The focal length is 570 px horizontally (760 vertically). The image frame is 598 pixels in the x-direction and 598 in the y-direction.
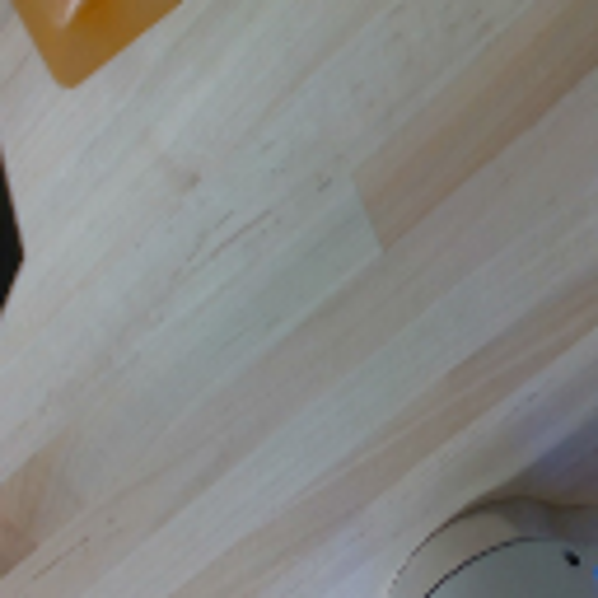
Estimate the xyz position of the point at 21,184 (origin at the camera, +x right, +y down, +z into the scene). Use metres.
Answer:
(-0.099, -0.030, 0.208)

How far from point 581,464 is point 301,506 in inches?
6.32

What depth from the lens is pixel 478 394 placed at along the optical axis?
11.57 inches

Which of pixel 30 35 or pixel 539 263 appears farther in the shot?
pixel 539 263

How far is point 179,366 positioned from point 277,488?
0.080 metres

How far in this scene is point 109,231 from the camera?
221 millimetres

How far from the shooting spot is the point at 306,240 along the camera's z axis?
0.237 metres

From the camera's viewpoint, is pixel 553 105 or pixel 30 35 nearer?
pixel 30 35

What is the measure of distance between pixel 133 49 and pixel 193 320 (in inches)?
3.42

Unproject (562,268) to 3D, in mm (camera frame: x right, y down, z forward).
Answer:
(121, -10, 268)

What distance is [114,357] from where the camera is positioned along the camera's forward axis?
0.807ft

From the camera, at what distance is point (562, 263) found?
267mm

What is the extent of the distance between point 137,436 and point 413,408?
134 mm

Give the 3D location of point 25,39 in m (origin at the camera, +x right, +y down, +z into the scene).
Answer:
(-0.088, -0.062, 0.187)

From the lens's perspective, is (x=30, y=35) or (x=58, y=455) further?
(x=58, y=455)

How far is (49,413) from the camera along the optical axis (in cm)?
25.3

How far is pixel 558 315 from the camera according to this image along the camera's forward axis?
28.0 centimetres

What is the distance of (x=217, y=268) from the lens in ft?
0.774

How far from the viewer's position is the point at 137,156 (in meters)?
0.210

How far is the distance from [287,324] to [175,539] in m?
0.114

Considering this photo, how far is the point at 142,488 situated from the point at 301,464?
7.8cm
